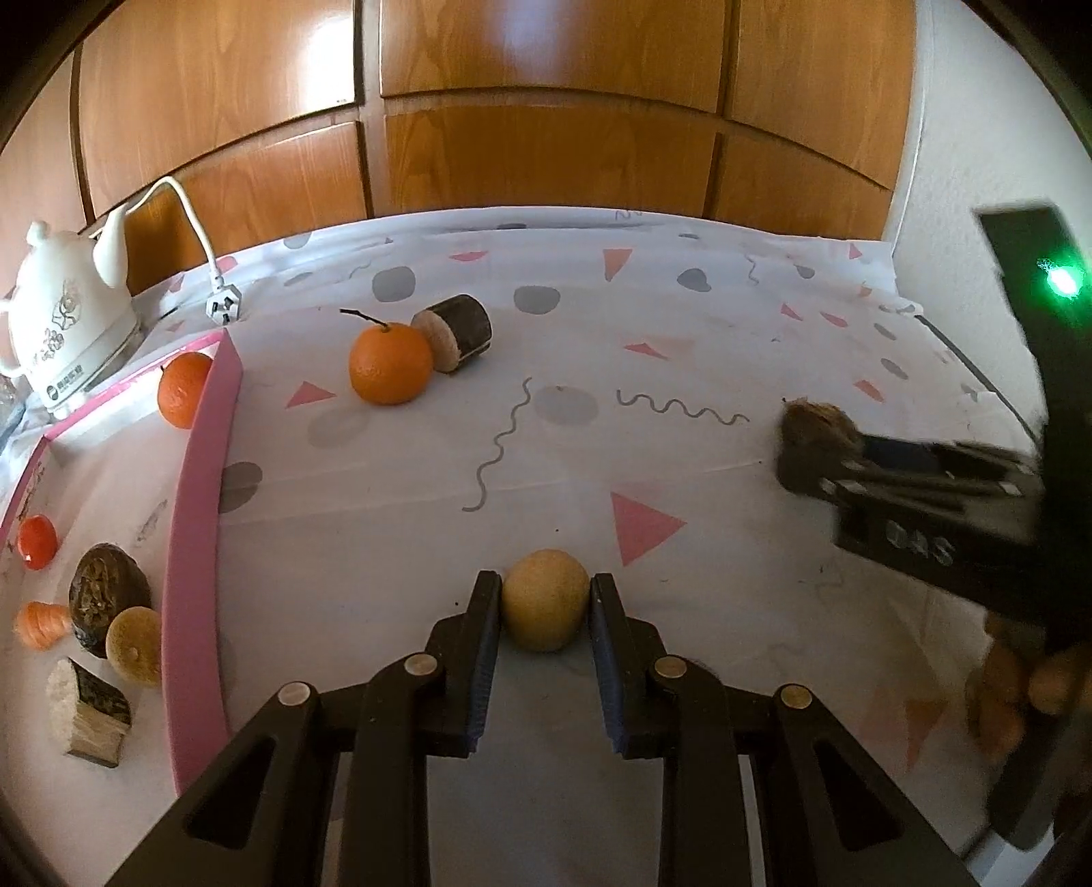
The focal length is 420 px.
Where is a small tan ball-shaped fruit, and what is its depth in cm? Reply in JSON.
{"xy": [544, 601], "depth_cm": 10.4}
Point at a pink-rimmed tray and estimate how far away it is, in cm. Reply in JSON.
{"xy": [198, 518], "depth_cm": 11.0}
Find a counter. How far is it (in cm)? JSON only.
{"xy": [717, 477], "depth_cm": 16.2}
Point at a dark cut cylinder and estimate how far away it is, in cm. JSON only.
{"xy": [453, 333], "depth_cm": 18.5}
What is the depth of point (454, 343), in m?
0.187
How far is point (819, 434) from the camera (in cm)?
15.2
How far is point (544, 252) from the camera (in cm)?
27.3
